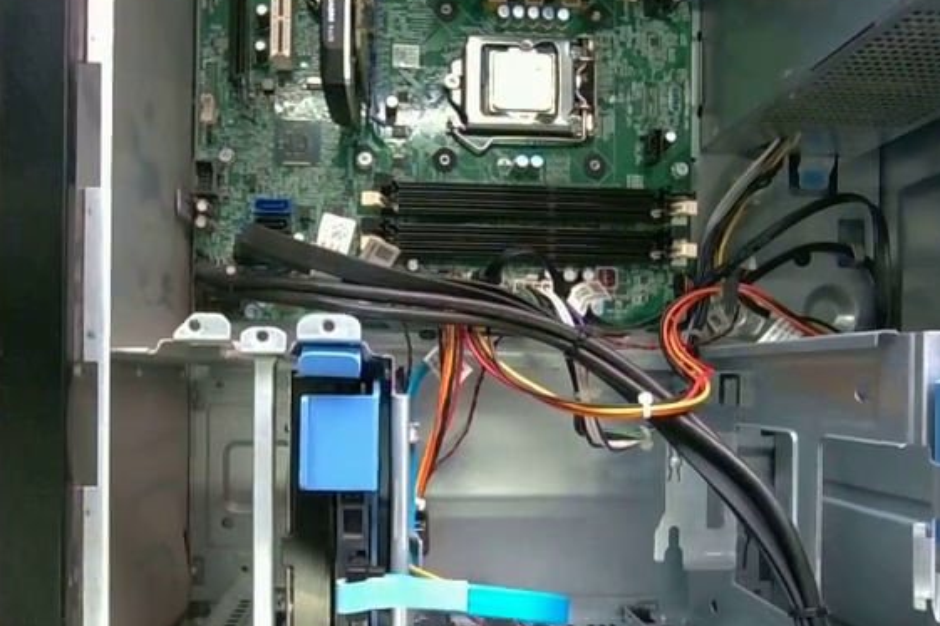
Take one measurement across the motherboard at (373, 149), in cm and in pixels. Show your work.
True size ≈ 24.4 cm
Edges: (196, 149), (691, 149)
Size in the image = 691 − 196 = 495 px
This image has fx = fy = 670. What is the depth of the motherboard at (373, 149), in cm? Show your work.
Distance from the camera = focal length × true size / size in the image = 670 × 24.4 / 495 = 33.0 cm
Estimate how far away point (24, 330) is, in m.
0.160
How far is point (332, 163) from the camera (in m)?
0.321
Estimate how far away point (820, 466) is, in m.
0.231
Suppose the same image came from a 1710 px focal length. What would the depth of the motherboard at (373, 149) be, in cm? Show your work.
Distance from the camera = focal length × true size / size in the image = 1710 × 24.4 / 495 = 84.3 cm
